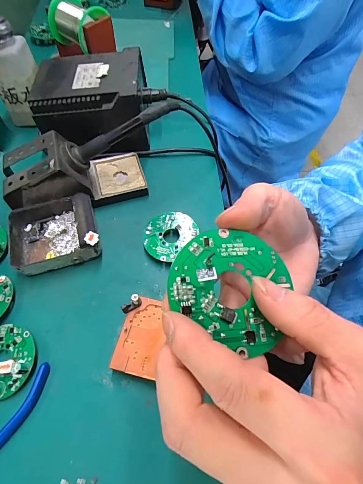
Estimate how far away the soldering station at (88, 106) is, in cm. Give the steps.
Opposite edges: (29, 105), (144, 105)
Real size ≈ 16.1 cm
Size in the image = 144 - 29 = 115 px
Focal length ≈ 290 px
Depth = focal length · real size / size in the image = 290 · 16.1 / 115 = 40.6 cm
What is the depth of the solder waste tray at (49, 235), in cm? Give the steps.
Opposite edges: (8, 246), (96, 224)
Real size ≈ 10.3 cm
Size in the image = √((96 - 8)² + (246 - 224)²) = 91 px
Depth = focal length · real size / size in the image = 290 · 10.3 / 91 = 32.8 cm
